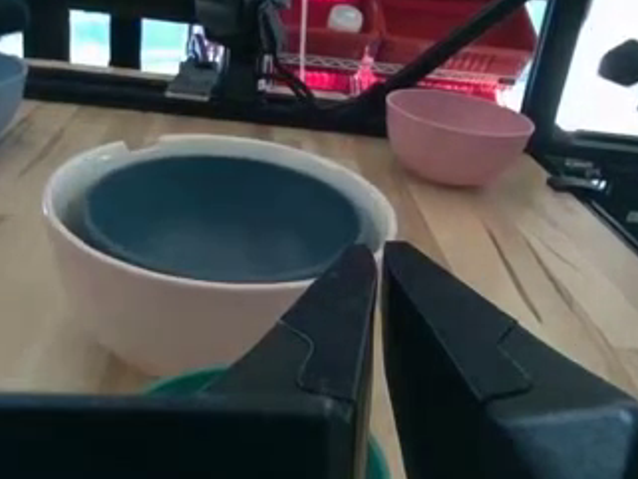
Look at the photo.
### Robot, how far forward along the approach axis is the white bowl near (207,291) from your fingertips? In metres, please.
Moving straight along its axis, the tool tip reaches the level of the white bowl near (207,291) after 0.131 metres.

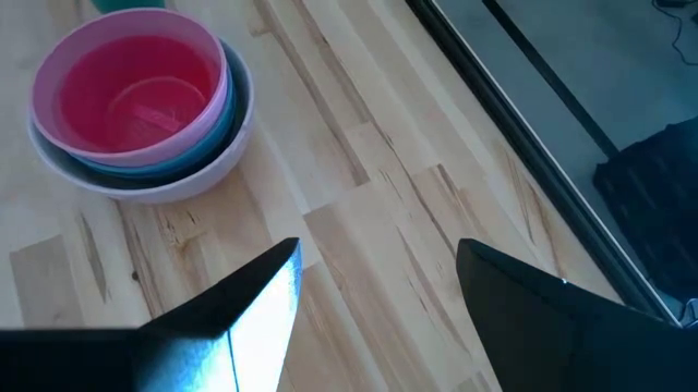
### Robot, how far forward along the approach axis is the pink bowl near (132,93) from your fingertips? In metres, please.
Moving straight along its axis, the tool tip reaches the level of the pink bowl near (132,93) after 0.263 metres.

